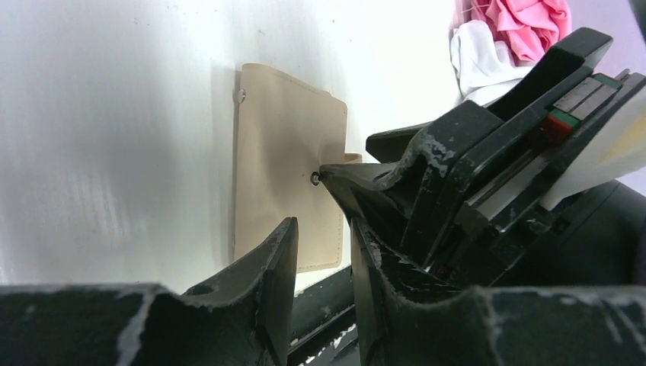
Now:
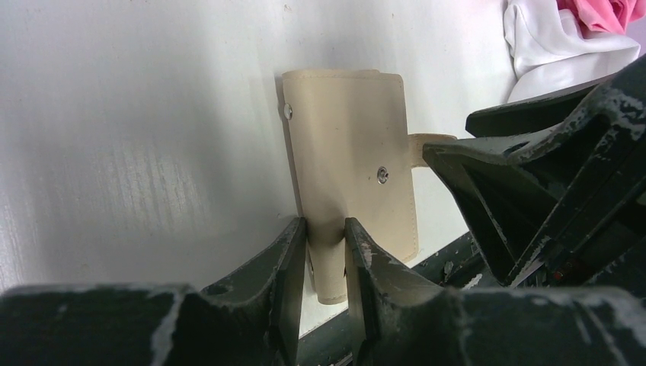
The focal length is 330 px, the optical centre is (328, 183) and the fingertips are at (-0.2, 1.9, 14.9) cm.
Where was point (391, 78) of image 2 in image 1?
[338, 103]
